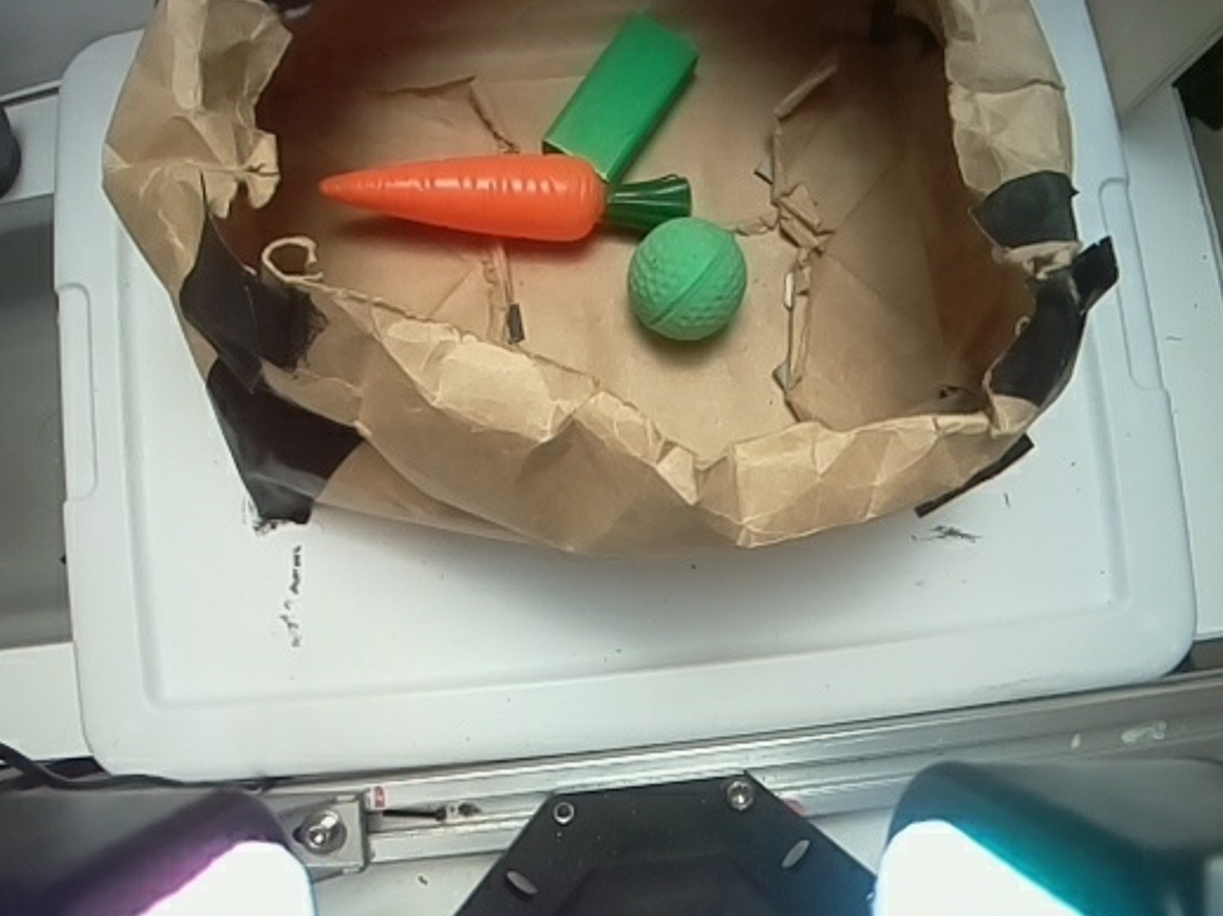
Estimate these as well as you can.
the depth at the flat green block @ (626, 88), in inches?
It's roughly 11.0 inches from the lens.
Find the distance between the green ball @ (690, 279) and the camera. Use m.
Estimated at 0.260 metres.
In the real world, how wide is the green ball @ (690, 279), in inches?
1.6 inches, roughly.
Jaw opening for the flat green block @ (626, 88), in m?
About 0.033 metres across.
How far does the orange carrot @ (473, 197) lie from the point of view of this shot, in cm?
Estimated at 26.4 centimetres.
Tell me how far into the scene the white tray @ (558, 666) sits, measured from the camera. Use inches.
Depth: 10.9 inches.
